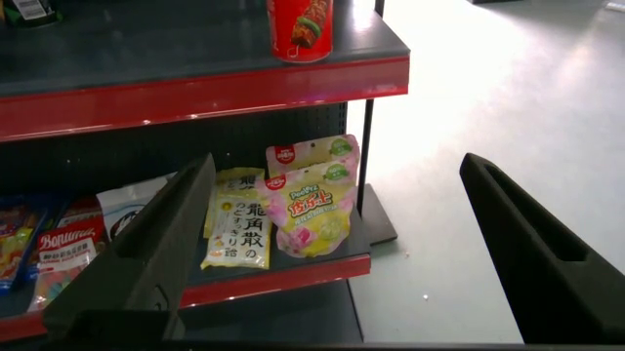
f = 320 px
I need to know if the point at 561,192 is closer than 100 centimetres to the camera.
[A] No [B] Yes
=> A
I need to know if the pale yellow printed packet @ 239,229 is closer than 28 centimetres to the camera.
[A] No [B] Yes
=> A
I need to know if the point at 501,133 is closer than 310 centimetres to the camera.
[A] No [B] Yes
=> B
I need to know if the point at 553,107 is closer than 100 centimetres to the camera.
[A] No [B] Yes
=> A
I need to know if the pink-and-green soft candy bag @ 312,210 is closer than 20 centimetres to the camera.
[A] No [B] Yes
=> A
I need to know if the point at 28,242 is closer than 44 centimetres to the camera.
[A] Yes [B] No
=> B
